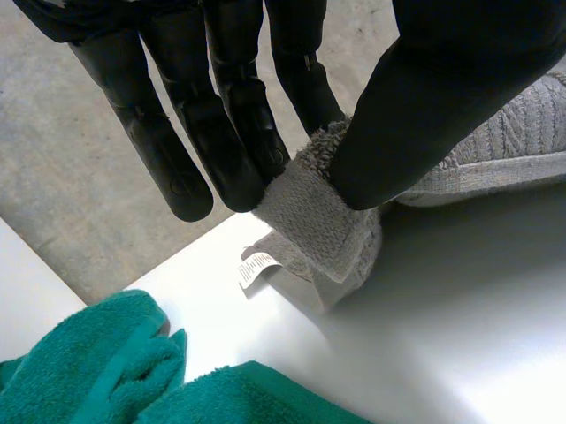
Is there a small white label in view?
Yep
